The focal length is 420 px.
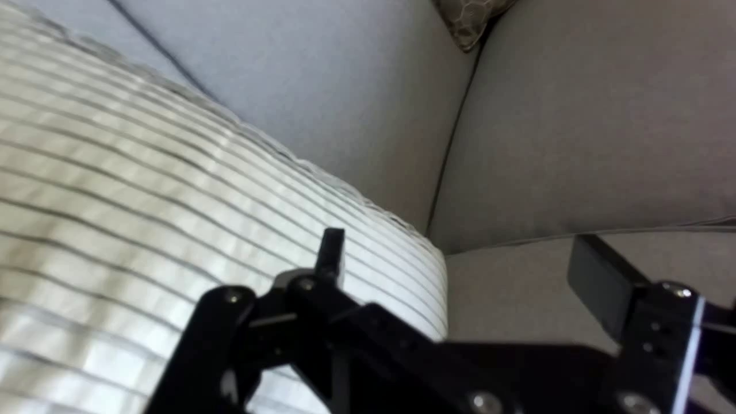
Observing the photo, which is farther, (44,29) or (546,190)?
(546,190)

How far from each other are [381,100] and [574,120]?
25.9cm

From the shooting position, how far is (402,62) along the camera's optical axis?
68.4cm

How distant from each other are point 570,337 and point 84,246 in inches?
11.93

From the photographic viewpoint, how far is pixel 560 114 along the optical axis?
1.669ft

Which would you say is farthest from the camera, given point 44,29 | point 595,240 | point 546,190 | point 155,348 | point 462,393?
point 546,190

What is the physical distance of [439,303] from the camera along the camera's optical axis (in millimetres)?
327

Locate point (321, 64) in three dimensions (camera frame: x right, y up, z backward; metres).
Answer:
(-0.066, 0.189, -0.561)

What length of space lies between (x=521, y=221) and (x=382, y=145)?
0.697 feet

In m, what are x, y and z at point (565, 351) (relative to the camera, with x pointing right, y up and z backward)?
(0.043, -0.032, -0.094)

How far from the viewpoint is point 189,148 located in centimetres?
24.5

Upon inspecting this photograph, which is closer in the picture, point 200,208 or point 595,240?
point 595,240

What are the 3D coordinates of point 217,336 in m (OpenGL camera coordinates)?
(-0.034, -0.028, -0.092)

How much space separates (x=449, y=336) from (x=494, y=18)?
28.01 inches

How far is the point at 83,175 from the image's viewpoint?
0.207 meters

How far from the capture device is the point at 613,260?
0.134m

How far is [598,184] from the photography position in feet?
1.399

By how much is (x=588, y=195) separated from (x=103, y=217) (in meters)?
0.416

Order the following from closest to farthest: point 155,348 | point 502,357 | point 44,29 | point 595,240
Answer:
point 502,357, point 595,240, point 155,348, point 44,29

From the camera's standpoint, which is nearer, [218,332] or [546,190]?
[218,332]

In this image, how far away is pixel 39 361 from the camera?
169mm

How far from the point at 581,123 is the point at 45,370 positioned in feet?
1.655

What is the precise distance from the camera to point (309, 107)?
1.705 feet
